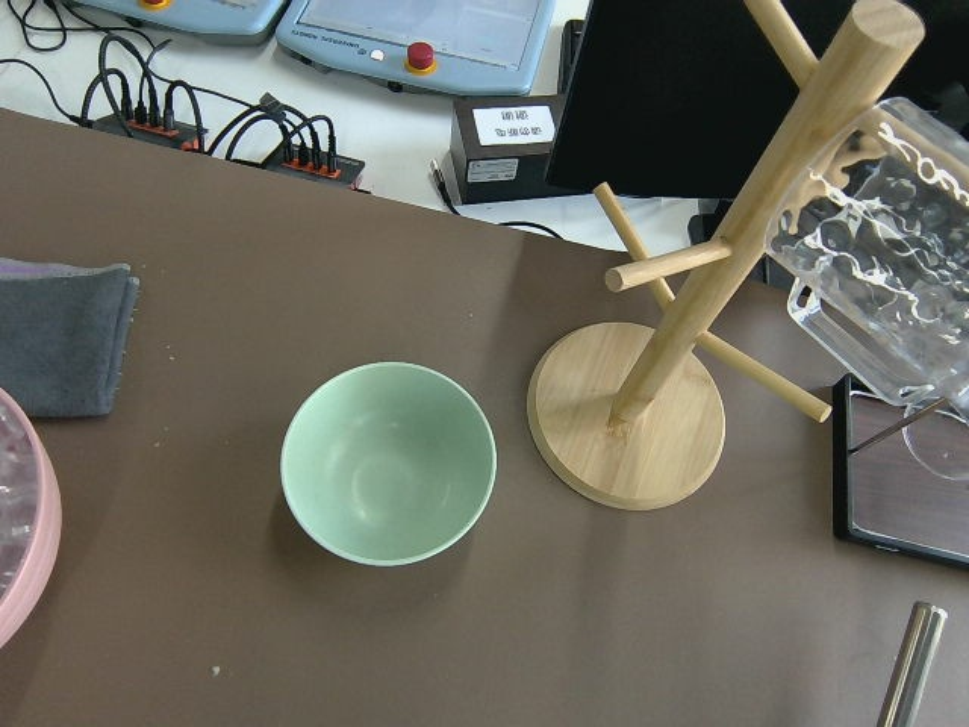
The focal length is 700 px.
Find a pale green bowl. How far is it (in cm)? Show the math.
Location: (388, 462)
Edge pixels: (280, 463), (495, 463)
Size in the image = 495 - 280 = 215 px
Physical size: about 13.4 cm
Depth = focal length * physical size / size in the image = 700 * 13.4 / 215 = 43.6 cm
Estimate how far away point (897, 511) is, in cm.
50.9
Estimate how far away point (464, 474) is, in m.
0.463
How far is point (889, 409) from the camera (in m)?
0.554
